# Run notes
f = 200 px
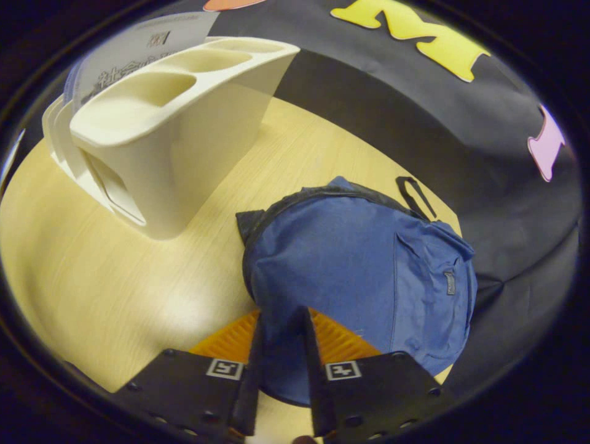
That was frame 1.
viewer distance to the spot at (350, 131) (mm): 540
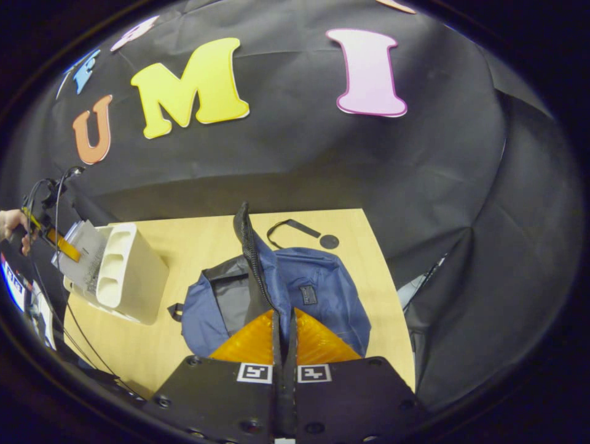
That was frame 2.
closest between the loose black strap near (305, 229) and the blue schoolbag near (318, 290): blue schoolbag
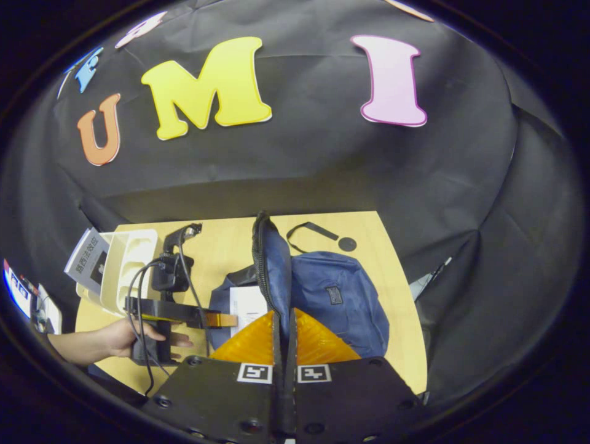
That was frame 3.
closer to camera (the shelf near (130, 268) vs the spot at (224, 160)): shelf near (130, 268)
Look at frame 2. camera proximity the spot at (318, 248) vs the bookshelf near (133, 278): bookshelf near (133, 278)
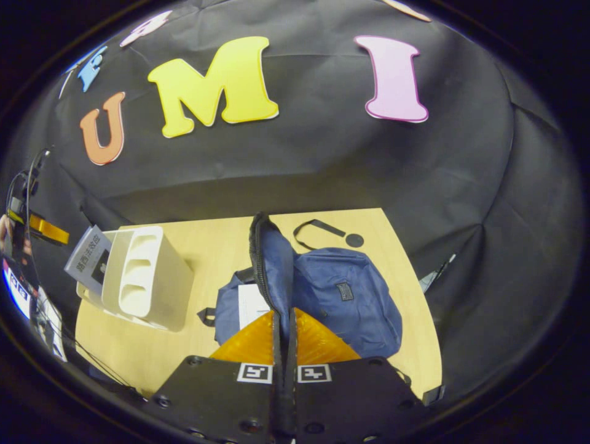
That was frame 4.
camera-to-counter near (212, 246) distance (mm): 637
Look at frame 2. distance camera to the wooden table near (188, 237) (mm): 650
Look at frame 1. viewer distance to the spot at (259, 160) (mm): 335
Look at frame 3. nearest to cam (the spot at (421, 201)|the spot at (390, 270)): spot at (390, 270)
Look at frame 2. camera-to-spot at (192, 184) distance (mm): 610
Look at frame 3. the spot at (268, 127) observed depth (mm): 496
